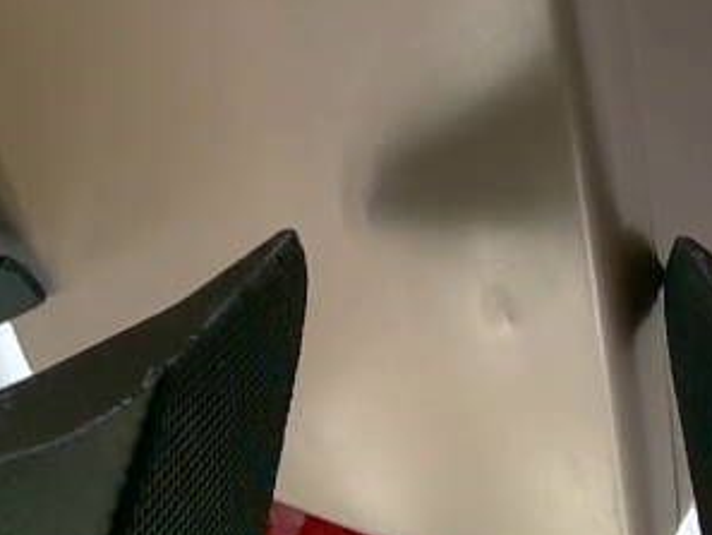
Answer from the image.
[request] How far off is the spot at column 308, row 87 from whoever took this picture?
A) 256 mm
B) 442 mm
C) 764 mm
D) 148 mm
[reply] D)
[request] Based on this photo, what's the distance between the spot at column 231, row 193 and the spot at column 547, row 265?
A) 68 mm
B) 42 mm
[reply] A)
[request] Relative to the camera, is the spot at column 296, row 185 nearer than the spot at column 226, row 351?
A) No
B) Yes
[reply] A)
[request] For this photo, is the spot at column 694, row 80 or the spot at column 231, row 193 closer to the camera?
A) the spot at column 694, row 80
B) the spot at column 231, row 193
[reply] A)
[request] Less than 98 mm between the lens and the spot at column 178, row 236?
A) Yes
B) No
[reply] B)
[request] How much distance separates the camera from the spot at column 547, row 265?
A) 36 mm
B) 135 mm
C) 69 mm
[reply] B)
[request] How far off is the spot at column 694, row 80 from the spot at column 226, row 351?
A) 58 mm
B) 87 mm
[reply] B)
